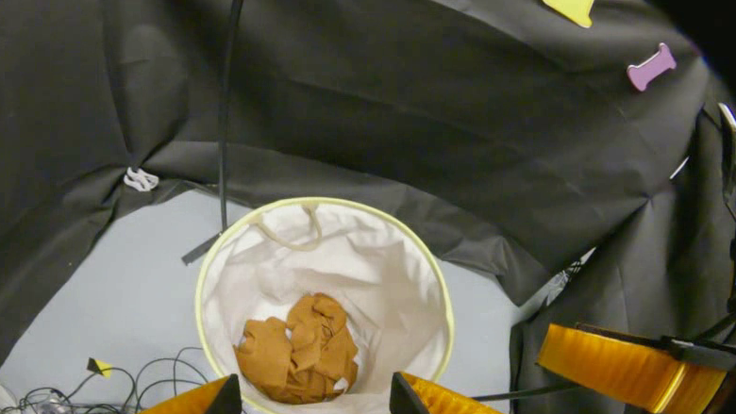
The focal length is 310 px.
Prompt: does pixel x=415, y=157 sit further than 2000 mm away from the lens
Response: no

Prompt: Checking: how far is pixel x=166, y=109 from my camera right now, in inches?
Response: 27.0 in

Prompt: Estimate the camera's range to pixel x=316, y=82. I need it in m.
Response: 0.669 m

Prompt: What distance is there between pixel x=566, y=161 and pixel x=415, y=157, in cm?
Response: 44.5 cm

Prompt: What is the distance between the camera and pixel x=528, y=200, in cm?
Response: 84.8 cm

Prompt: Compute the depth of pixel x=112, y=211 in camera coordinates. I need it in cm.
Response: 74.0 cm

